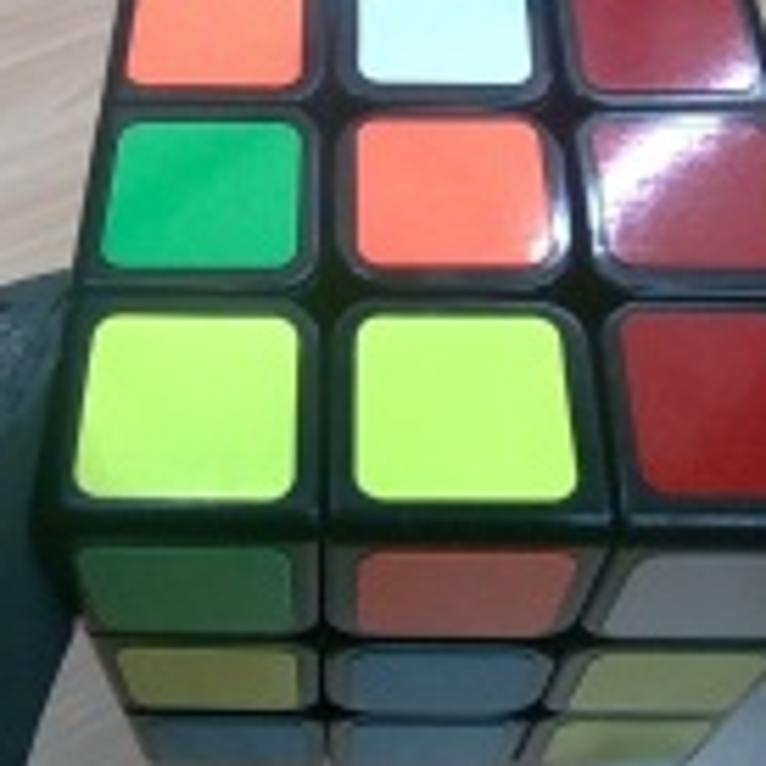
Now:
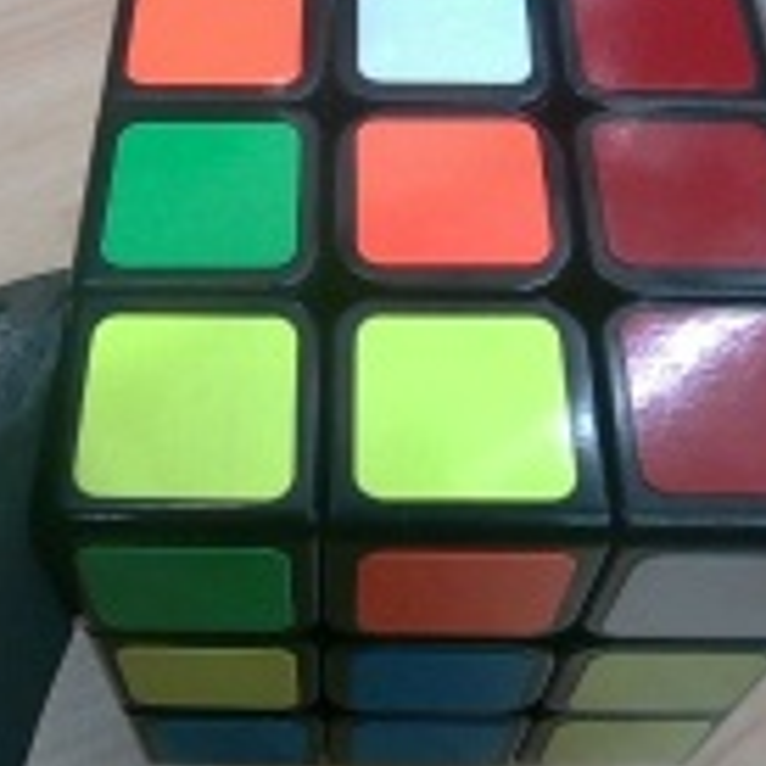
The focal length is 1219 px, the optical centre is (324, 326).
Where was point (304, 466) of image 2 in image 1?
moved
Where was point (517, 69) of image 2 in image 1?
moved
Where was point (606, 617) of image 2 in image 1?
on the gripper
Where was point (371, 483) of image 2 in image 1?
moved
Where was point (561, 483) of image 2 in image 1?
moved
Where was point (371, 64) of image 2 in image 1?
moved
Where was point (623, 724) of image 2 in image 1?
on the gripper
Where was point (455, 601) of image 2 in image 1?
on the gripper
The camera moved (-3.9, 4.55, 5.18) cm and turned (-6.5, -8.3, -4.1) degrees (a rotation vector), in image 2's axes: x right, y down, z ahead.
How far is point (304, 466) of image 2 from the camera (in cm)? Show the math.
In image 1: it moved, so can't triangulate
Estimated depth ≈ 7.3 cm
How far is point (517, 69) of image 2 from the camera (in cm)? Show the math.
In image 1: it moved, so can't triangulate
Estimated depth ≈ 9.1 cm
